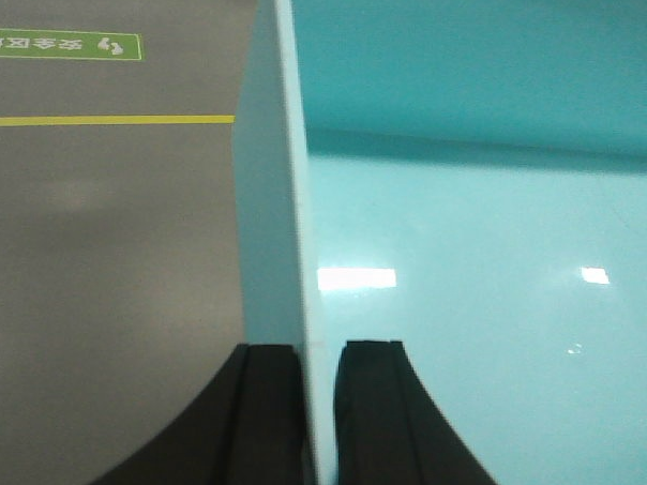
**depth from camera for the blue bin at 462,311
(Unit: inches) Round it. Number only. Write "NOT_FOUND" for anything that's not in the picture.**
9

